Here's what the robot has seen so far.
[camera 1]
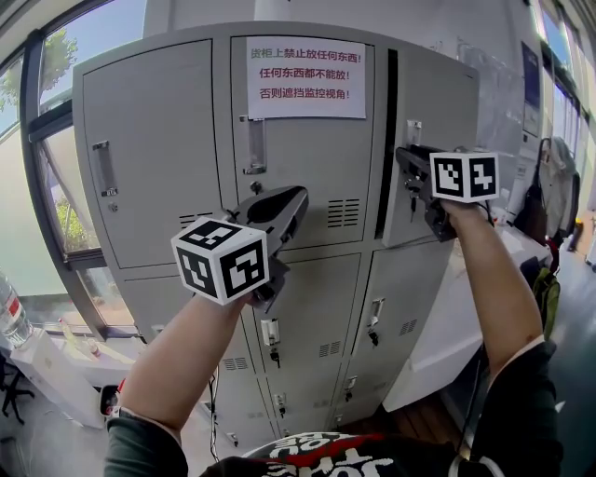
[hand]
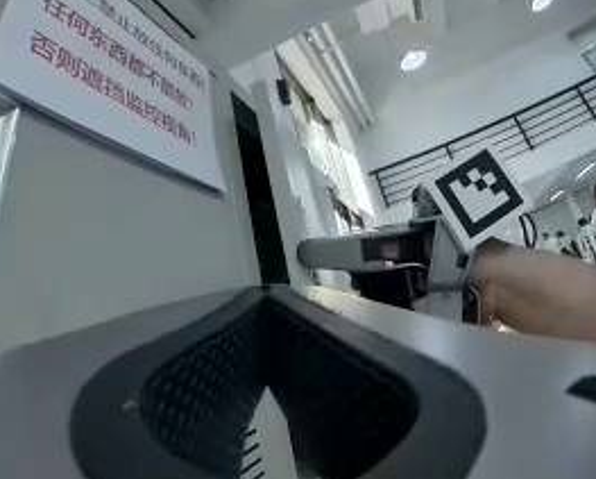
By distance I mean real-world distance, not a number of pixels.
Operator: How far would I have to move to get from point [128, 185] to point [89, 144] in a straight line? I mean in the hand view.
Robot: about 0.036 m
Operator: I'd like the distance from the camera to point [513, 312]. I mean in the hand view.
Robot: about 0.272 m
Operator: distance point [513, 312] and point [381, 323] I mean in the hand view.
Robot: about 0.243 m
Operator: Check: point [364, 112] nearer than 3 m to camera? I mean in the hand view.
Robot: no
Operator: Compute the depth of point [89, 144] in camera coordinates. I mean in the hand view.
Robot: about 0.170 m
